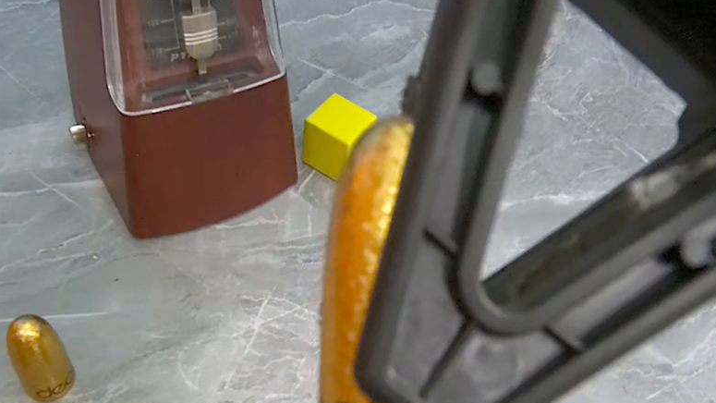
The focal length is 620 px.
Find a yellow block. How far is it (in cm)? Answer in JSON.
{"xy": [341, 119], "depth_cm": 33.9}
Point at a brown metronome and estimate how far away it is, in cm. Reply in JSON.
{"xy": [168, 11], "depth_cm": 25.1}
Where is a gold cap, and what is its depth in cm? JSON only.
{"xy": [33, 342], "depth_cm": 23.2}
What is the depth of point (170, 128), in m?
0.274
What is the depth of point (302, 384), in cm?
28.1
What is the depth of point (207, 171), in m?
0.298
